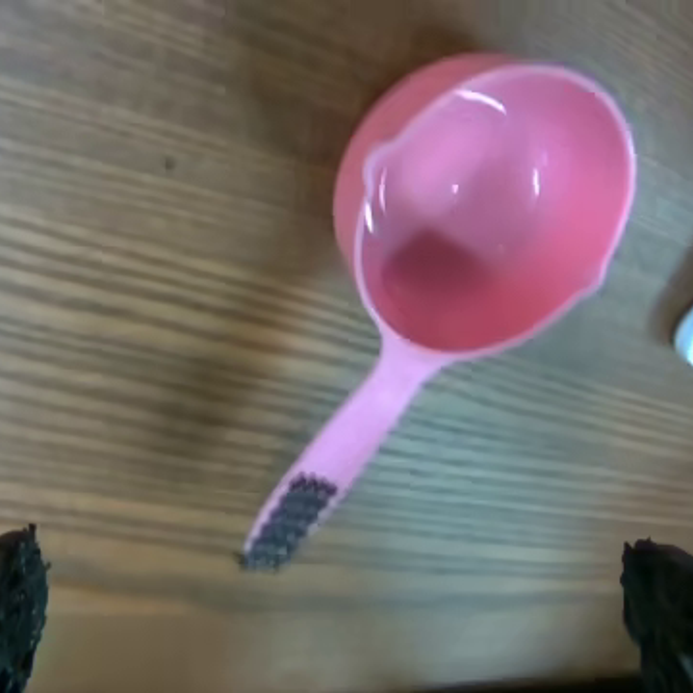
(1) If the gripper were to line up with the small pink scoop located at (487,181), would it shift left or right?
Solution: For the small pink scoop located at (487,181), it's right.
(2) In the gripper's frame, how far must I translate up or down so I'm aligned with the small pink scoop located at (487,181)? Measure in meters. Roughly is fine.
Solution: The gripper's vertical error to the small pink scoop located at (487,181), expressed in its own frame, is 0.04m up.
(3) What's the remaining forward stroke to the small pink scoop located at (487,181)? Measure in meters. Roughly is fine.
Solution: Roughly 0.11m ahead of the tips.
